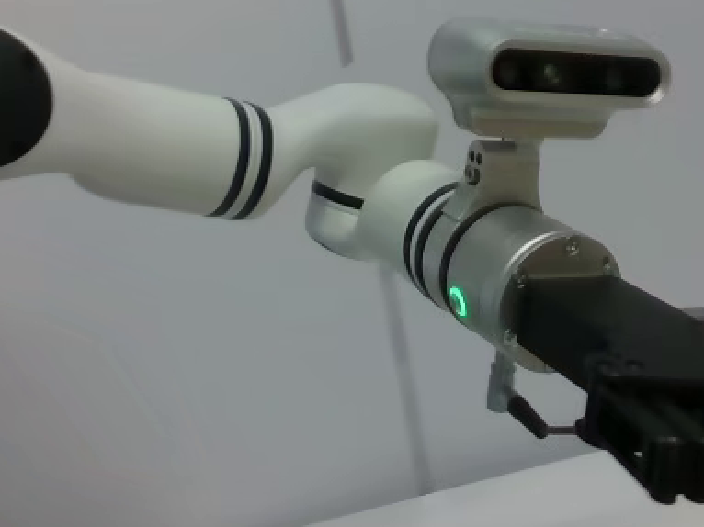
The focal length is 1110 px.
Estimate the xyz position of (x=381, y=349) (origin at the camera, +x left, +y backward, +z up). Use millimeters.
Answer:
(-24, -901, -70)

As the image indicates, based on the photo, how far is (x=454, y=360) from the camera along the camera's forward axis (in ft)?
2.975

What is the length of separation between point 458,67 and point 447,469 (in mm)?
521

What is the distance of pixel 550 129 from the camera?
474 mm

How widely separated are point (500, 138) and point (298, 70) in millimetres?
427

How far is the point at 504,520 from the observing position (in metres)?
0.781

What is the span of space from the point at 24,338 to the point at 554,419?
0.423m

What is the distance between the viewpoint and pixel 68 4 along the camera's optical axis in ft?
2.813

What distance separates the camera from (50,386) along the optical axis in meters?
0.875

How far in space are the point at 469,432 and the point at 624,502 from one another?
0.176 meters

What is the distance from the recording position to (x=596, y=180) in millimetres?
904

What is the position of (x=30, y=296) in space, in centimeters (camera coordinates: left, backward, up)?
(24.5, -87.0, -2.4)

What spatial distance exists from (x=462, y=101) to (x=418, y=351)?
462 mm

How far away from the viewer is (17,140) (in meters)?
0.459

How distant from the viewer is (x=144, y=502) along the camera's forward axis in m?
0.888

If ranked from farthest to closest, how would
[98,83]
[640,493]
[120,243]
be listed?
[120,243], [640,493], [98,83]

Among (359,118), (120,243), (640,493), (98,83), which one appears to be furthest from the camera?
(120,243)

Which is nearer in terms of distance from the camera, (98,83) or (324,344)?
(98,83)

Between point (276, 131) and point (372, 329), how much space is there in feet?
1.255

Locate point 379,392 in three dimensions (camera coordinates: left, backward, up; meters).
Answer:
(-0.022, -0.903, -0.104)

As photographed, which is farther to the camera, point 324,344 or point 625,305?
point 324,344

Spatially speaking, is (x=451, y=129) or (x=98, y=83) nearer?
(x=98, y=83)

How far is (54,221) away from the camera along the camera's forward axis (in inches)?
34.20
